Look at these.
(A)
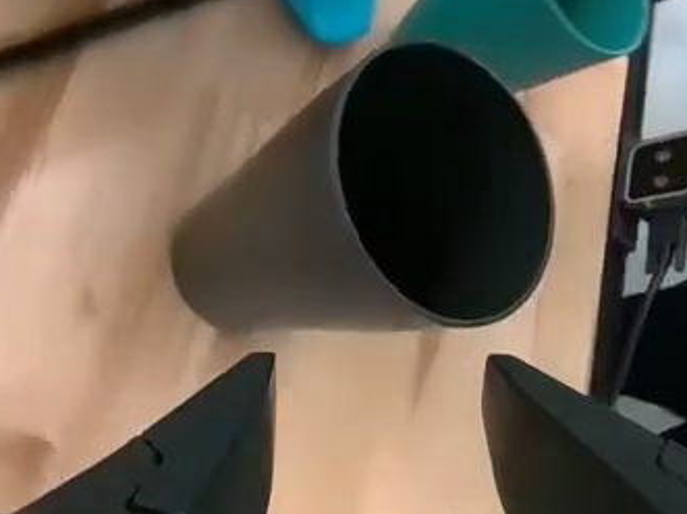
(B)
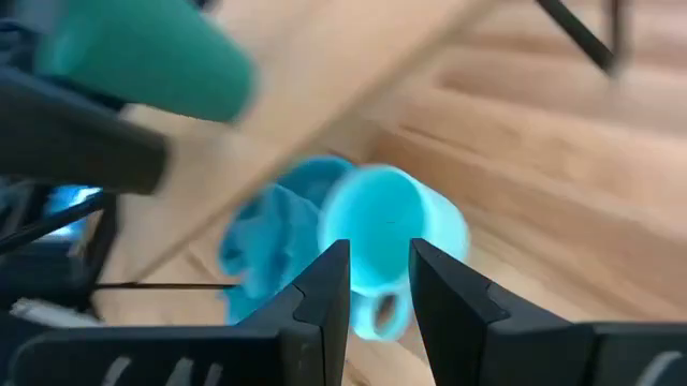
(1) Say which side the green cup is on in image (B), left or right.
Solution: left
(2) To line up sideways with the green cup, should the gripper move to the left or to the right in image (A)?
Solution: right
